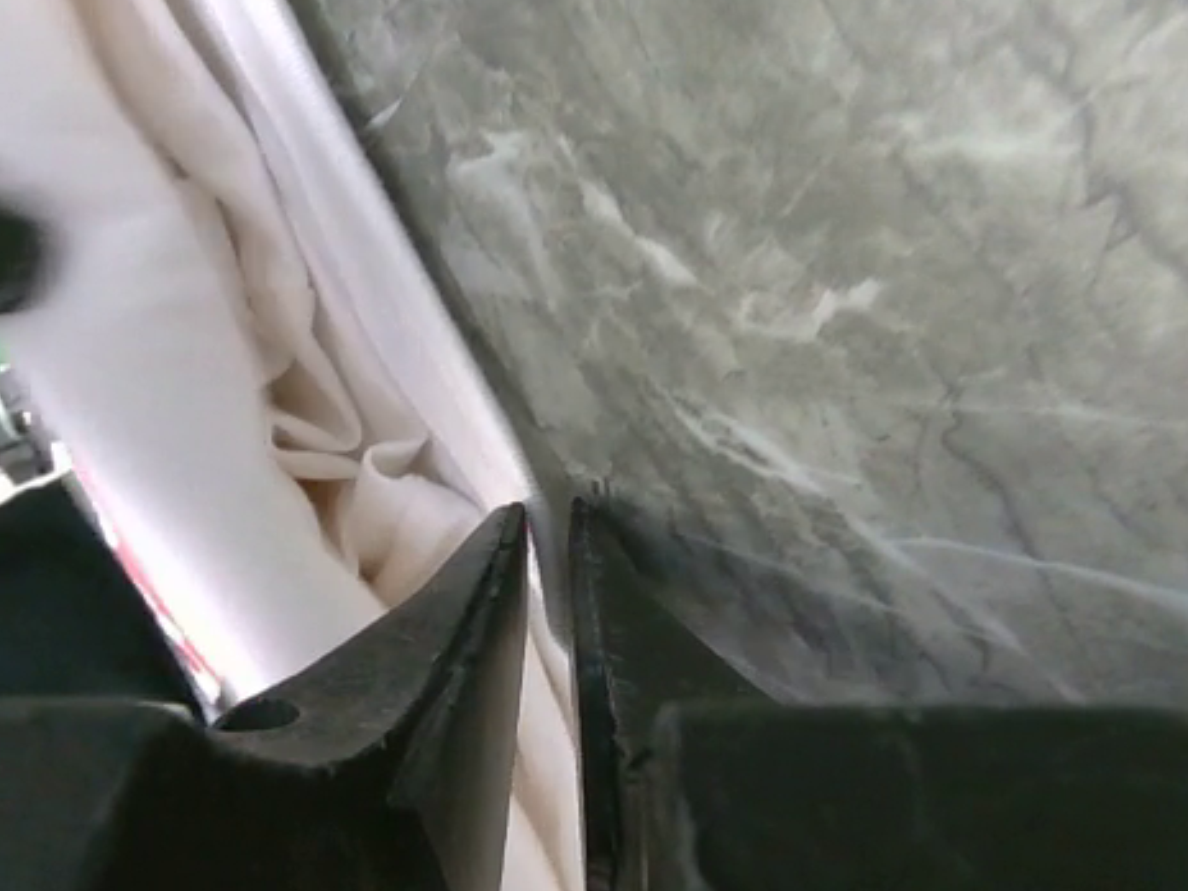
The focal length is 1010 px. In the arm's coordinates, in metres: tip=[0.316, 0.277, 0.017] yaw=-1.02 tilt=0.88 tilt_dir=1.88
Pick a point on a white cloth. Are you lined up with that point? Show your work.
White cloth: pixel (129, 282)
Spot straight below the gripper: (560, 521)
Gap right in the picture ≈ -0.065 m
Gap up in the picture ≈ 0.025 m
Picture right, in the arm's axes = (cos(yaw), sin(yaw)) = (cos(-1.02), sin(-1.02)) = (0.523, -0.852)
Picture up, in the arm's axes = (-sin(yaw), cos(yaw)) = (0.852, 0.523)
Move = gap right × picture right + gap up × picture up = -0.065 × (0.523, -0.852) + 0.025 × (0.852, 0.523) = (-0.013, 0.068) m
Goal = tip + move = (0.316, 0.277) + (-0.013, 0.068) = (0.303, 0.345) m
Distance to move = √((-0.013)² + 0.068²) = 0.069 m
Lined up (within 0.02 m)? 0.069 ≥ 0.02, so no
